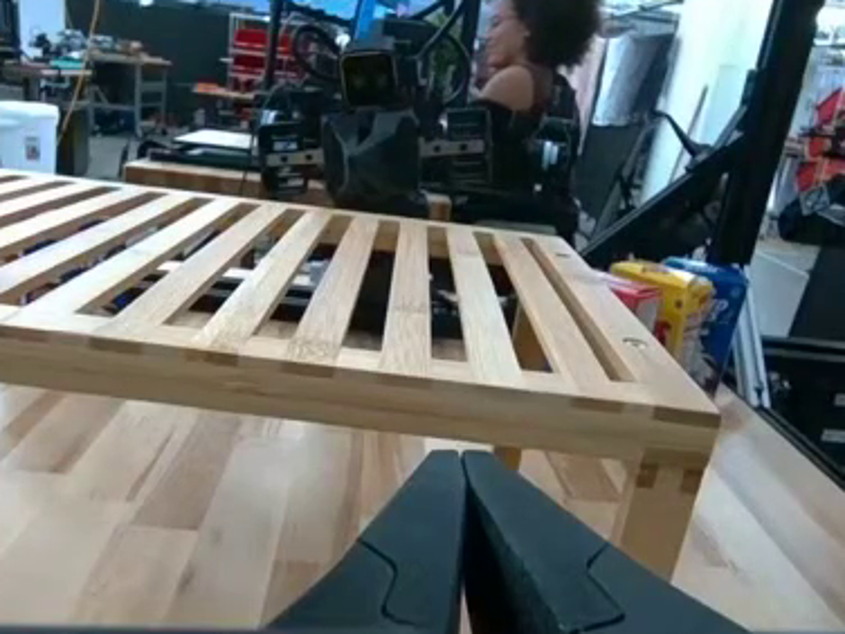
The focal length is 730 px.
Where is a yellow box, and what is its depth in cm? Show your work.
Location: (688, 293)
Endpoints: (658, 314), (706, 281)
Apparent size = sqrt((706 - 658)**2 + (314 - 281)**2) = 58 px
True size ~ 4.8 cm
Depth = focal length * true size / apparent size = 730 * 4.8 / 58 = 60.4 cm
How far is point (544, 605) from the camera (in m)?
0.064
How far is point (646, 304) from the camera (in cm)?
55.2
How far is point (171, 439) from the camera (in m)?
0.499
